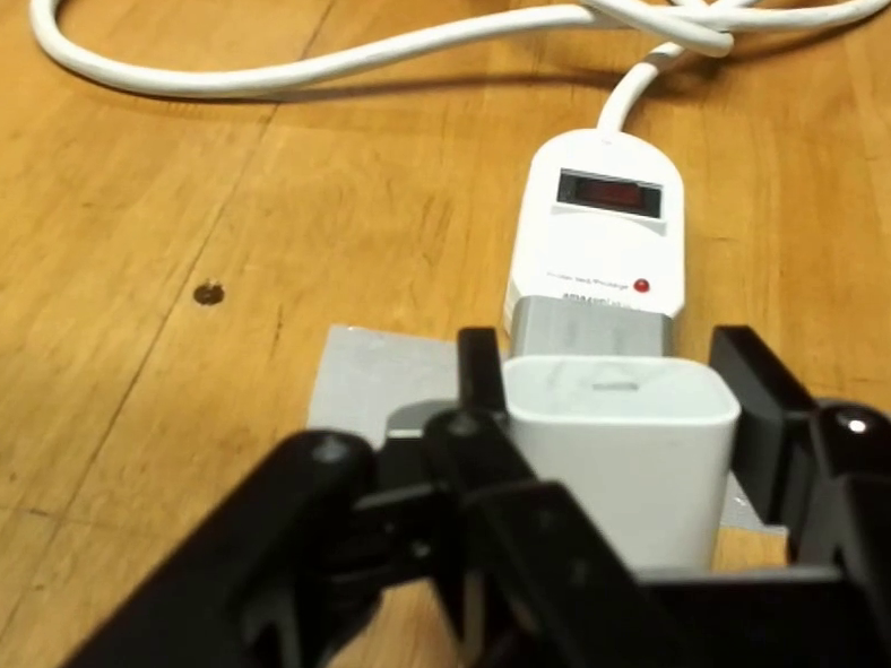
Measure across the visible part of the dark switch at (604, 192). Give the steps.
Physical span ~ 3.2 cm
Edges: (559, 185), (661, 202)
Span in pixels = sqrt((661 - 559)**2 + (202 - 185)**2) = 103 px
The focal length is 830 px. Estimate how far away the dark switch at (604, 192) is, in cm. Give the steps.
Depth = focal length * physical span / span in pixels = 830 * 3.2 / 103 = 25.8 cm
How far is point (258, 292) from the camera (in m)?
0.267
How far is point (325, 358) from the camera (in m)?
0.253
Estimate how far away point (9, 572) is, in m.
0.206
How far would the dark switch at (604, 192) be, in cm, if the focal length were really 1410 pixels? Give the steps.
Depth = focal length * physical span / span in pixels = 1410 * 3.2 / 103 = 43.8 cm
